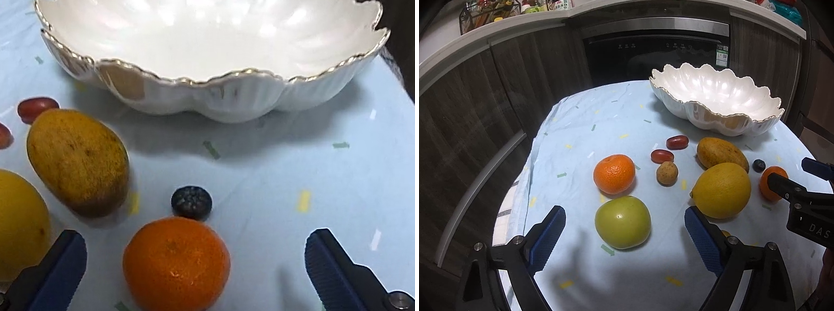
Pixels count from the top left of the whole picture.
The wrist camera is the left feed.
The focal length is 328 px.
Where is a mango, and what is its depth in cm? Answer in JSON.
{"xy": [79, 162], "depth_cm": 16.0}
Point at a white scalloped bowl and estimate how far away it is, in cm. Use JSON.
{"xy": [211, 96], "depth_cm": 16.2}
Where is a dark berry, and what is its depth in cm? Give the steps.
Pixel: (191, 200)
Opposite edges: (171, 197), (211, 207)
Size in pixels = √((211 - 171)² + (207 - 197)²) = 41 px
True size ≈ 2.2 cm
Distance from the camera = focal length · true size / size in pixels = 328 · 2.2 / 41 = 17.6 cm
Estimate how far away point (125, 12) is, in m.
0.307
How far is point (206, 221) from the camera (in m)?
0.172
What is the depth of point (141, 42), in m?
0.284
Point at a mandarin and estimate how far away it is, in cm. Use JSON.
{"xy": [175, 266], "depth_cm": 12.1}
